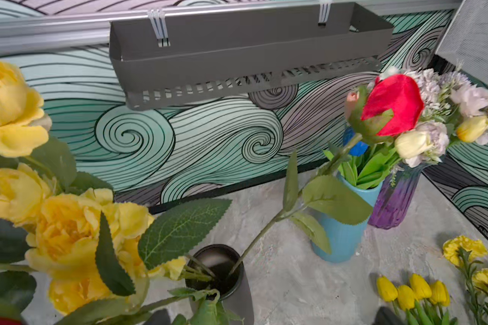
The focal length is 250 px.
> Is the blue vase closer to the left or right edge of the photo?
right
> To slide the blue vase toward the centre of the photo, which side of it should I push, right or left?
right
